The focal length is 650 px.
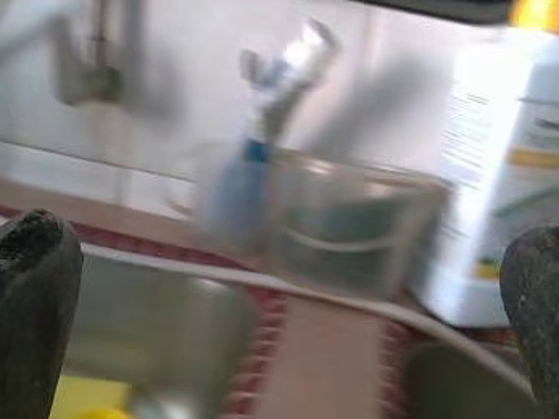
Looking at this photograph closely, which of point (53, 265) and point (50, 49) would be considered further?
point (50, 49)

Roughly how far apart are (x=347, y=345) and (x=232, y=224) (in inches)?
5.56

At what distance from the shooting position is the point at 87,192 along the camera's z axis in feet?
1.88

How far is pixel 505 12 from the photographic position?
0.46 metres

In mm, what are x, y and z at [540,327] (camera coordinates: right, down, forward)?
(36, 16, 91)

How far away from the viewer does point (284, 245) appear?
0.45 metres

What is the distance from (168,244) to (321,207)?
143 millimetres

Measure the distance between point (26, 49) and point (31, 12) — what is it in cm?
3.2

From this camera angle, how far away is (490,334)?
0.46m

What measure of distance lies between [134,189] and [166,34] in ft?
0.45

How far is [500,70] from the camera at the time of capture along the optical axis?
1.366 feet

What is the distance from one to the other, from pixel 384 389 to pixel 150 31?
0.34 m

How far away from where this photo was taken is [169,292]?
19.07 inches

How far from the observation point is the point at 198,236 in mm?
508

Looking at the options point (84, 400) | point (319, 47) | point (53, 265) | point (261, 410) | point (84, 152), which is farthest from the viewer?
point (84, 152)

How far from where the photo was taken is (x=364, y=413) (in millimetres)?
336

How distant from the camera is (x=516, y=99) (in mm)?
407

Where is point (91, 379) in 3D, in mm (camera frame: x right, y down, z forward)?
(-153, 137, 516)

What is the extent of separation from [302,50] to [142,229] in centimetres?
19.9

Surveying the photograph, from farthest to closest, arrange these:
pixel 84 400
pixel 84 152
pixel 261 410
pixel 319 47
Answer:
pixel 84 152 → pixel 84 400 → pixel 319 47 → pixel 261 410

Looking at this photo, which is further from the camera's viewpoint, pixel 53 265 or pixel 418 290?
pixel 418 290

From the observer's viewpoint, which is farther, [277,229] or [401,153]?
[401,153]

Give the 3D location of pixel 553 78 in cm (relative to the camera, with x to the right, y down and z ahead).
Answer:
(16.5, -8.0, 40.3)
